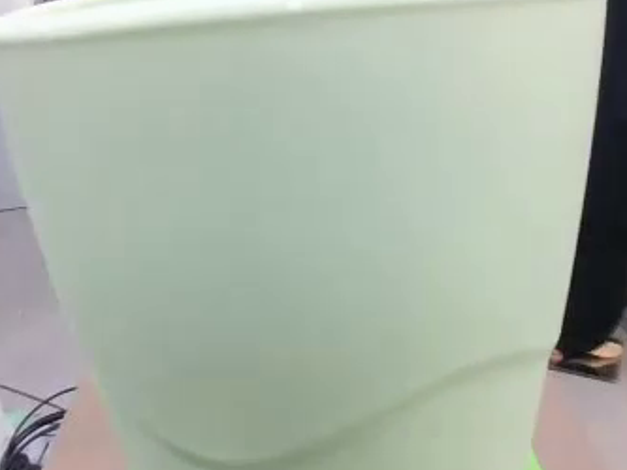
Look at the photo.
[request] When you look at this photo, can you tell me which of the two, the spot at pixel (10, 316) or the spot at pixel (176, 431), is positioned farther away from the camera that took it?
[reply] spot at pixel (10, 316)
[request] Which of the spot at pixel (159, 217) and the spot at pixel (21, 237) is the camera farther from?
[reply] spot at pixel (21, 237)
[request] Need depth of the spot at pixel (55, 391) from the camera. In metres, please. Just the number.
[reply] 2.3
[request] What is the depth value of the spot at pixel (68, 337), in metres? Just the number.
[reply] 2.6
